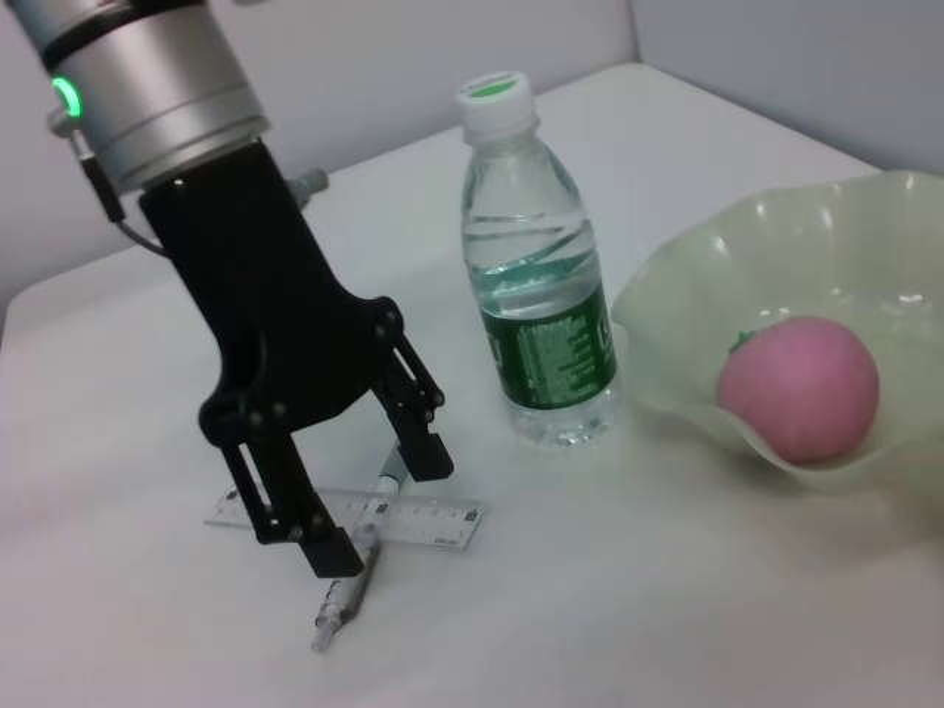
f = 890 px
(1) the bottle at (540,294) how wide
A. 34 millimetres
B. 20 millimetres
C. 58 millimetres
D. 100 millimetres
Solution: C. 58 millimetres
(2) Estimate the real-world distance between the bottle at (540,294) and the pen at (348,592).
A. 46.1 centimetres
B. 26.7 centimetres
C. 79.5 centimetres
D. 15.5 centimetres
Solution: D. 15.5 centimetres
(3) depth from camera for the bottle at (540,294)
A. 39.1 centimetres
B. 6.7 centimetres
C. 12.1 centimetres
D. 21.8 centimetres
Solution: A. 39.1 centimetres
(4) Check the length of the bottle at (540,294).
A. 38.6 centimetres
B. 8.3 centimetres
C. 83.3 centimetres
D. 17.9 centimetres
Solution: D. 17.9 centimetres
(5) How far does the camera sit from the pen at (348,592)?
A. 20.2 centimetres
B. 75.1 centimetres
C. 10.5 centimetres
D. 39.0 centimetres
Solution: D. 39.0 centimetres
